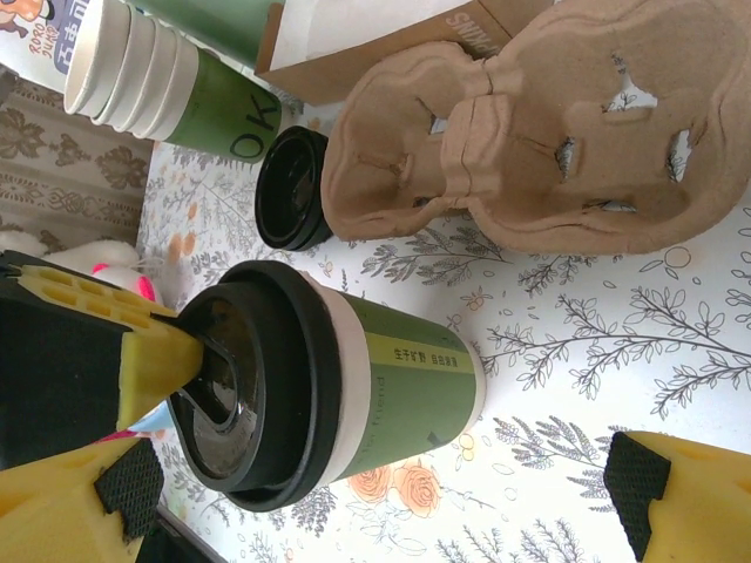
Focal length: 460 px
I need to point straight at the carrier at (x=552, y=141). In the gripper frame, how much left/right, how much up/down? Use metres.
right by 0.083 m / up by 0.040 m
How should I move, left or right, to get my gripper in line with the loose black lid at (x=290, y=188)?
left
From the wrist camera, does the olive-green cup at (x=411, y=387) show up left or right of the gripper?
right
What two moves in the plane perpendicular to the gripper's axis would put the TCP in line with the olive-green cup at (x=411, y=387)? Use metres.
right by 0.012 m / down by 0.039 m
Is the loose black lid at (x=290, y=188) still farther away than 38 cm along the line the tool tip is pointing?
no
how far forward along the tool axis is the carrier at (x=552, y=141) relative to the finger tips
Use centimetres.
15.6 cm
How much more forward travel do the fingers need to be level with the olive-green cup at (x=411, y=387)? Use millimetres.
72 mm
